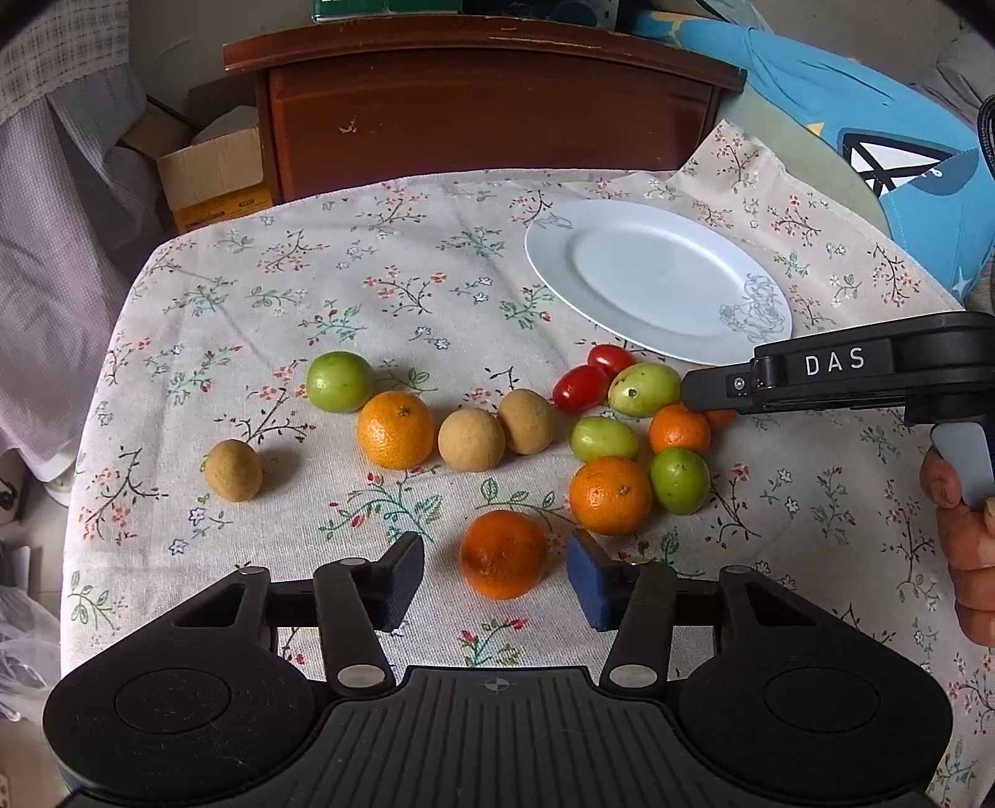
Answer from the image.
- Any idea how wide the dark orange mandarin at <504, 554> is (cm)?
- ~3.3 centimeters.
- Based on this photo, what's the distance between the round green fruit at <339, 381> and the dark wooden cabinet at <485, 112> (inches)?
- ~11.6 inches.
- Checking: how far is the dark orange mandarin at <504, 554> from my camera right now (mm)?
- ~154 millimeters.
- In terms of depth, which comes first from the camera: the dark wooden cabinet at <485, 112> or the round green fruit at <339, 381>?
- The round green fruit.
